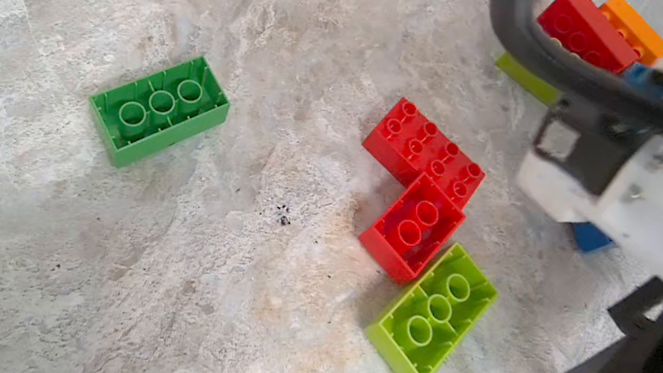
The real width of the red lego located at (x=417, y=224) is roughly 3.1 cm.
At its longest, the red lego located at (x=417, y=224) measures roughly 5.1 cm.
